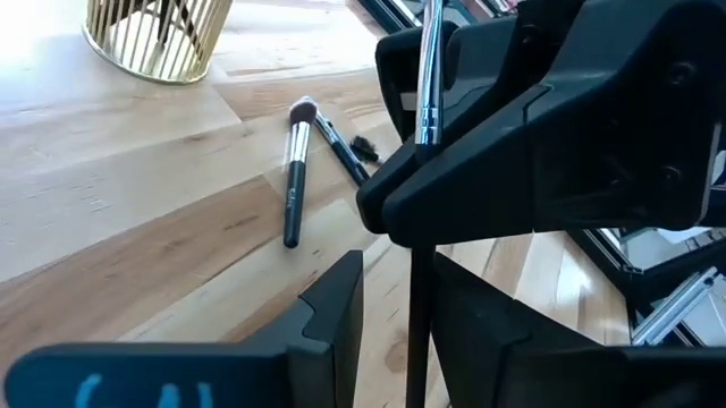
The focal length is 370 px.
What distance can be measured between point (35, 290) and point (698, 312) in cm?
73.9

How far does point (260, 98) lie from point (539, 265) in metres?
0.358

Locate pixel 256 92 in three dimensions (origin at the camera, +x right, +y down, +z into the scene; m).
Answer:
(-0.089, -0.095, 0.301)

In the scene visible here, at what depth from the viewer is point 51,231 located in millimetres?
164

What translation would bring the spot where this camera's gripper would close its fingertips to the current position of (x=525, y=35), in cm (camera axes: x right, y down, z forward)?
(4.3, -7.6, 1.2)

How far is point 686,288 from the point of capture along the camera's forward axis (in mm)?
472

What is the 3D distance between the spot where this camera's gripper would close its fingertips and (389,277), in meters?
0.171

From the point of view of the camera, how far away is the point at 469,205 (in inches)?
3.29

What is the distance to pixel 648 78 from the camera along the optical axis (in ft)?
0.270

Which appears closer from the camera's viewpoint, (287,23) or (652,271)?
(287,23)

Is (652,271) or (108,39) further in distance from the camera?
(652,271)

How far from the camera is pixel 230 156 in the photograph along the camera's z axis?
0.249m

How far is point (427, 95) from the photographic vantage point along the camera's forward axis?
88mm

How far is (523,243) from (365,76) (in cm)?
27.4

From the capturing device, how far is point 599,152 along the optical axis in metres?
0.091

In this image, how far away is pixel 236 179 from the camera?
0.241 m

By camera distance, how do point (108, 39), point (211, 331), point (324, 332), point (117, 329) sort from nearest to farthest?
point (324, 332) → point (117, 329) → point (211, 331) → point (108, 39)

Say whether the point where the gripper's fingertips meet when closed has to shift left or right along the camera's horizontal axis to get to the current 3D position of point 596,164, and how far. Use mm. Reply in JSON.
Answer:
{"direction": "right", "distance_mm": 48}

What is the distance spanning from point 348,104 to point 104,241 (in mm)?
260

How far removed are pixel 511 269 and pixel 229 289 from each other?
0.300m

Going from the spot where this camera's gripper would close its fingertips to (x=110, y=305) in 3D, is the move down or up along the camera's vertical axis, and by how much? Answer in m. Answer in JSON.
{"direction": "down", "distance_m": 0.025}

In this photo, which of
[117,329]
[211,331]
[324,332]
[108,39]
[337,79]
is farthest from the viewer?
[337,79]

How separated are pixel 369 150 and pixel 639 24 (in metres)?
0.271

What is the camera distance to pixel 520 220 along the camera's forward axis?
90mm

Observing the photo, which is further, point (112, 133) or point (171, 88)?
point (171, 88)

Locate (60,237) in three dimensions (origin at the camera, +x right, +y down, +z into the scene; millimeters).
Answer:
(-138, 14, 165)

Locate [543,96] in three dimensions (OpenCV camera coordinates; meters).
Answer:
(0.043, -0.027, 0.087)
